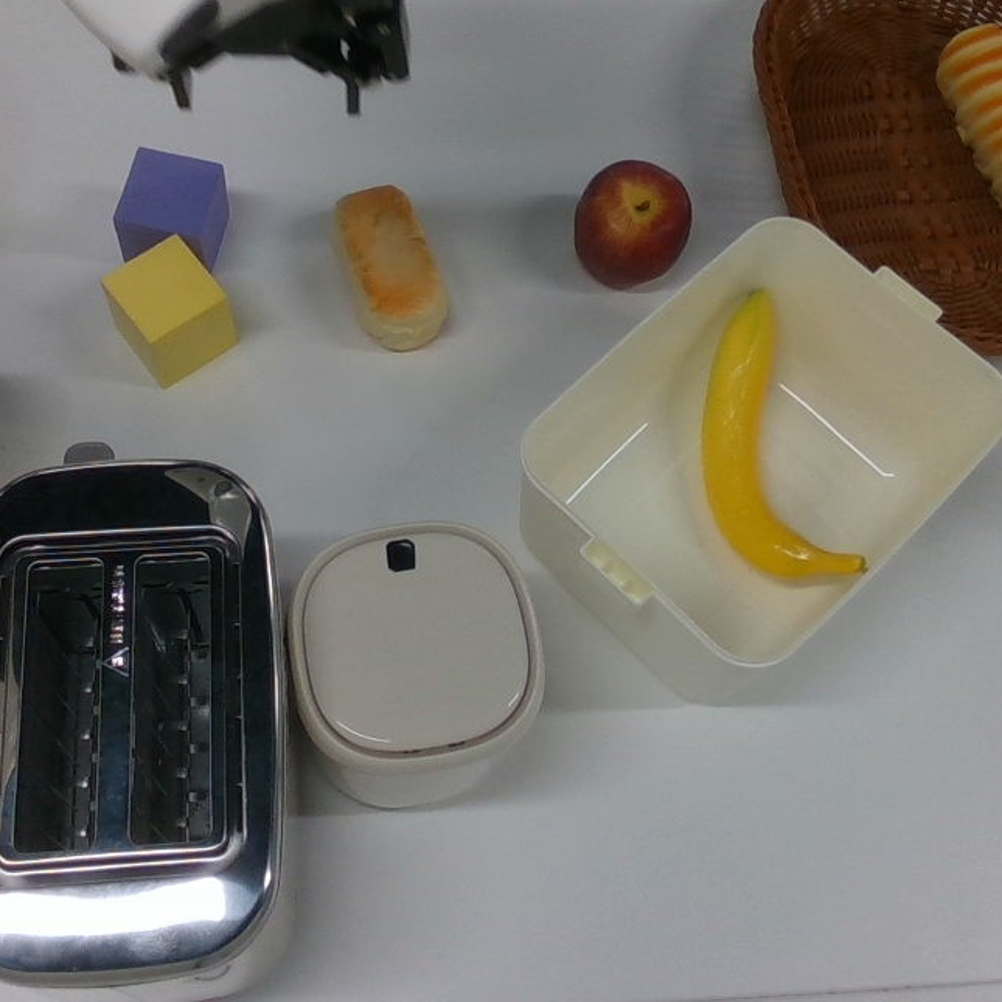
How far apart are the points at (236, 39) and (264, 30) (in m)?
0.015
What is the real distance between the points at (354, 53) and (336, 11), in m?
0.052
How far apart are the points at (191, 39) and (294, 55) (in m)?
0.058
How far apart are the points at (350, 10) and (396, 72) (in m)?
0.053
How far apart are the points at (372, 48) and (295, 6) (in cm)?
10.2
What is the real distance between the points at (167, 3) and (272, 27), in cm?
7.9
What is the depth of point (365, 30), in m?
0.680
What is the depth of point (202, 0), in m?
0.561
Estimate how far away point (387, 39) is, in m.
0.681
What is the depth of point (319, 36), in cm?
68.0
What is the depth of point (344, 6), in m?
0.669
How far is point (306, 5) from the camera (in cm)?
62.7
